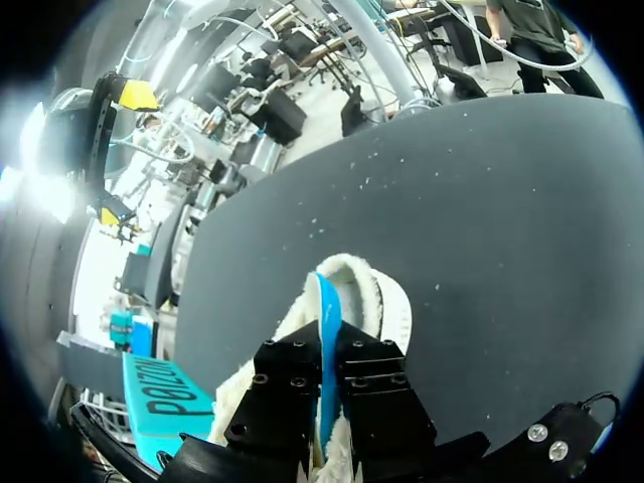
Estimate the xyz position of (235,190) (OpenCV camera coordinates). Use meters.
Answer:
(-1.005, -0.619, 2.120)

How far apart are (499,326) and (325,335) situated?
4.78 inches

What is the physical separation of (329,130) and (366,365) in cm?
196.6

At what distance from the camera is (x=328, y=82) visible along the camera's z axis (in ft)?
7.628

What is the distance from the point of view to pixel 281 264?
0.258 meters

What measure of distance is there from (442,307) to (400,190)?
11.5 centimetres

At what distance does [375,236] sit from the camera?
0.193m

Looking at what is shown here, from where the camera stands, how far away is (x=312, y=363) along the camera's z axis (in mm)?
73

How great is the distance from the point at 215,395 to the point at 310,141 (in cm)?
200.4

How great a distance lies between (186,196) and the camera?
40.96 inches

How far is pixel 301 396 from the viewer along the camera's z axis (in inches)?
2.40

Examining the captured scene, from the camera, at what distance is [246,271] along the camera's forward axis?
0.990 feet

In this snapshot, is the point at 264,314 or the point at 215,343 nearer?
the point at 264,314

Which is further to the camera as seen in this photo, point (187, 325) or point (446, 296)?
point (187, 325)

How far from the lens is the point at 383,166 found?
8.53 inches

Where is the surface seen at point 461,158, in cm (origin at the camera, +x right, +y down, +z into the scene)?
(12.9, -8.6, 16.3)

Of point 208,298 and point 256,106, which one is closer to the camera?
point 208,298

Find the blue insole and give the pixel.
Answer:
(322, 313)
